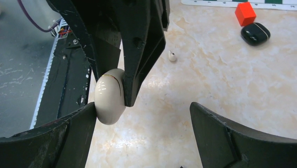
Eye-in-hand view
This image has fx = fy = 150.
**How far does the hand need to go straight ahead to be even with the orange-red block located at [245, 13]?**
Something like 26.2 centimeters.

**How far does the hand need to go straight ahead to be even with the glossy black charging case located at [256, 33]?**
Something like 20.4 centimeters.

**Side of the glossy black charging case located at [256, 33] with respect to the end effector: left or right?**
The glossy black charging case located at [256, 33]? right.

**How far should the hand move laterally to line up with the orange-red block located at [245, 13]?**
22.4 centimeters to the right or so.

